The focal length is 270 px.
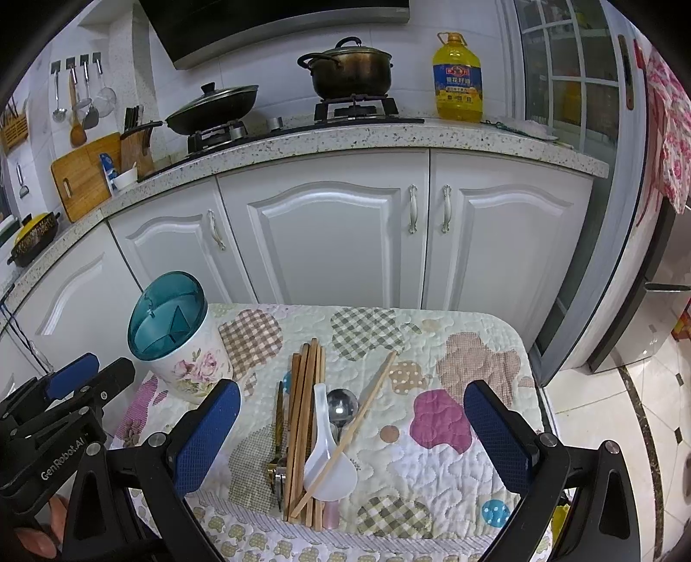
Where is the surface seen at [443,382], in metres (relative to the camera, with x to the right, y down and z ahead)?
(0.116, 0.092, 0.299)

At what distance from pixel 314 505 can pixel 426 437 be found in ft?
0.45

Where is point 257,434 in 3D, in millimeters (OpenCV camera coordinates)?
(-105, 147, 271)

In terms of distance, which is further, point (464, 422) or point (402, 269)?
point (402, 269)

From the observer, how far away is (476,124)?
54.2cm

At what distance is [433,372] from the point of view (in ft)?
1.02

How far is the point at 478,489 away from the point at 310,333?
299 mm

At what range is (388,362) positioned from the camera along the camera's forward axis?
0.33m

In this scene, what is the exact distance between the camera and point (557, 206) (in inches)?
17.41

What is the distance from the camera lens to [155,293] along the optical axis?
28.8 cm

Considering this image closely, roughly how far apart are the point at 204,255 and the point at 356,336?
1.568 feet

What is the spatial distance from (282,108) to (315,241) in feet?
2.21

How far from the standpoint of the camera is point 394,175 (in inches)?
18.01

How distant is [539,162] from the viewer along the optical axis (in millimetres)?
384

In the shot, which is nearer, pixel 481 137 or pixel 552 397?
pixel 481 137

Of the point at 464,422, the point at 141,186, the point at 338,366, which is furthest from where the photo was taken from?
the point at 141,186

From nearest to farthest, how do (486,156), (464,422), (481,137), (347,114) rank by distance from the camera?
(464,422) → (481,137) → (486,156) → (347,114)

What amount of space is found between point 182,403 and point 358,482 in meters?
0.26

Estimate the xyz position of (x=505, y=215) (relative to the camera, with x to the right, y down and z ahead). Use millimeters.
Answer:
(343, -199, 485)

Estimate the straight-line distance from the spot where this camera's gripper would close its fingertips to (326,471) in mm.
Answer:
156

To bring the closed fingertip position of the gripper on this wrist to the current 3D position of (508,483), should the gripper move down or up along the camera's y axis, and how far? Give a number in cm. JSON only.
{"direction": "down", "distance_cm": 2.1}

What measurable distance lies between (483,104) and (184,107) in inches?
40.62

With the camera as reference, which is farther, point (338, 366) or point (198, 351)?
point (338, 366)

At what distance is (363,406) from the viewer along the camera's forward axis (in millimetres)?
286

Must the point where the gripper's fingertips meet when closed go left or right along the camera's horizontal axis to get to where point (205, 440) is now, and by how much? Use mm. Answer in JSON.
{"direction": "left", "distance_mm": 51}

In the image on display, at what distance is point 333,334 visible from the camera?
0.38 metres

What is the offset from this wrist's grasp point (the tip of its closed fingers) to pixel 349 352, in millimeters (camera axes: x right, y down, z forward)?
(1, 24, 222)
